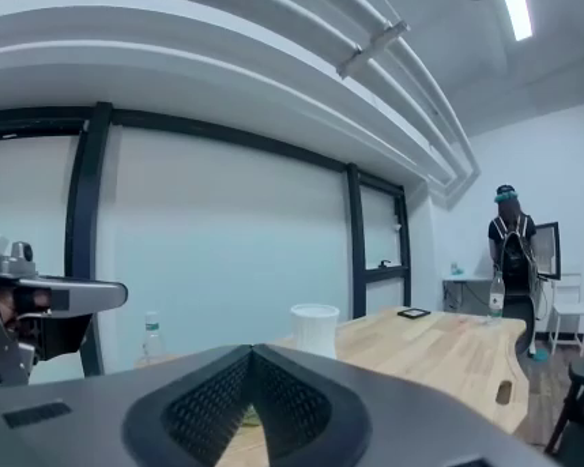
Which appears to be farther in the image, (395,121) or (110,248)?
(395,121)

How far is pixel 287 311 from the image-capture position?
1.23 m

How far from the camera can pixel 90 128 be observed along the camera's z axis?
1.968 feet

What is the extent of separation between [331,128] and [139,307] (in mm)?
1400

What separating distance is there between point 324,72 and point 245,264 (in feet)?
3.81

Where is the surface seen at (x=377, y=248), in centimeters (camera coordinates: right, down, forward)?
(81.4, 13.5, 192.5)

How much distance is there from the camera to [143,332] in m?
0.73

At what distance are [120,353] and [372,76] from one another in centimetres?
192.1

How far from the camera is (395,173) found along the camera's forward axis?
1.85 m

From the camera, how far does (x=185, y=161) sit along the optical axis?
3.160 feet

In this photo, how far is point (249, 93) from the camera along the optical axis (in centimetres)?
83.5

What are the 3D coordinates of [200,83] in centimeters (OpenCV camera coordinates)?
(-36.4, -65.5, 72.1)

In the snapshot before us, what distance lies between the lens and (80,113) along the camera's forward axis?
0.58 meters

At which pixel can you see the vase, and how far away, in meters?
(313, 327), 0.291 meters

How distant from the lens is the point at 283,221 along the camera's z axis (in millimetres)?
1292

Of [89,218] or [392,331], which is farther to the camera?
[392,331]

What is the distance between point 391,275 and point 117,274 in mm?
2154

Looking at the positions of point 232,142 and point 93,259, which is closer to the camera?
point 93,259
